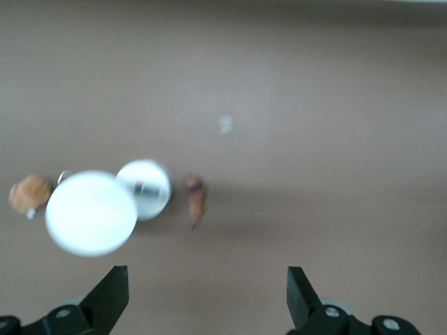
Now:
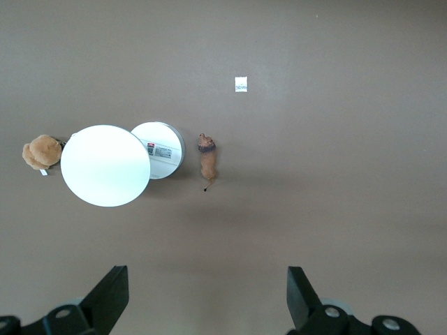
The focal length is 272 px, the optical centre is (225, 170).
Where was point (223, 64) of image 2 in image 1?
[208, 104]
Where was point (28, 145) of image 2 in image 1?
[16, 187]
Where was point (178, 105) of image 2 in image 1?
[165, 144]
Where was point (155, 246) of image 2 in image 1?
[144, 284]
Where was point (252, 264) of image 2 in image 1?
[243, 299]
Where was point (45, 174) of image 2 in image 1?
[32, 217]
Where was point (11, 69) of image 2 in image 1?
[2, 113]
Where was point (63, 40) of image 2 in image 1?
[53, 86]
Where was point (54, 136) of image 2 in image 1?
[43, 175]
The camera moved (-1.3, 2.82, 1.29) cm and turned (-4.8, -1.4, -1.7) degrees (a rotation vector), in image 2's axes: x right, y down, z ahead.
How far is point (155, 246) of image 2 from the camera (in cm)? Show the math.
Same point in image 1: (144, 284)
Lens distortion: small
Without the rotation = (144, 284) rotated by (4.8, 1.4, 1.7) degrees = (151, 255)
Shift in y = 255 - 246 = 9 px, too small to triangulate
Depth by eye ≈ 62.9 cm
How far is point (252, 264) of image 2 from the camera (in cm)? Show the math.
Same point in image 1: (243, 299)
Lens distortion: small
Without the rotation = (243, 299) rotated by (4.8, 1.4, 1.7) degrees = (246, 273)
Shift in y = 273 - 264 = 9 px, too small to triangulate
Depth by eye ≈ 63.0 cm
